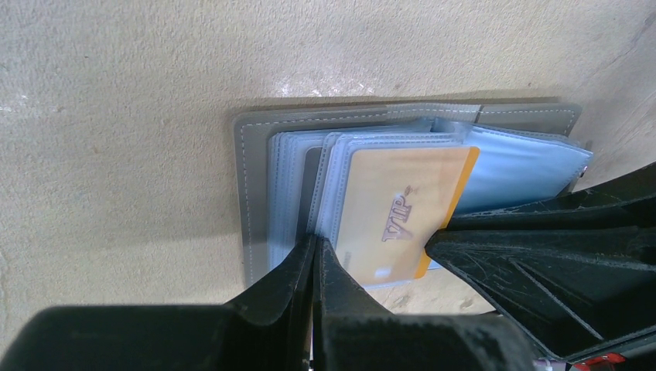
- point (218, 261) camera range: 15.4 cm
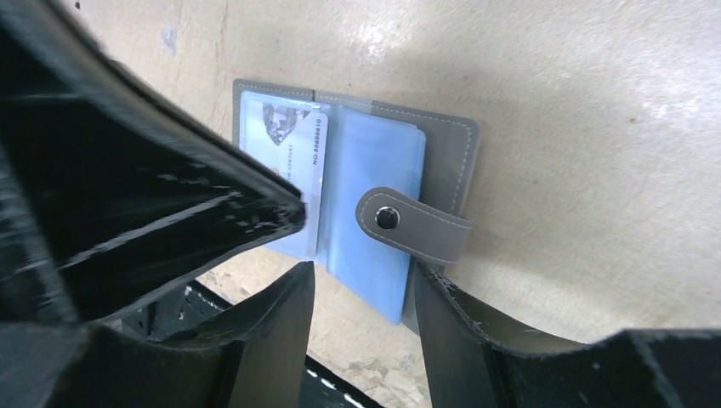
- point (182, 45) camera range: 24.8 cm
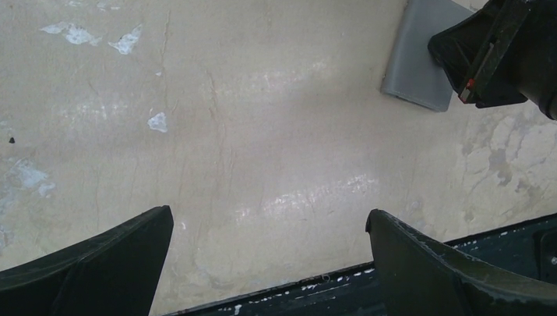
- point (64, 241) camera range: 29.0 cm
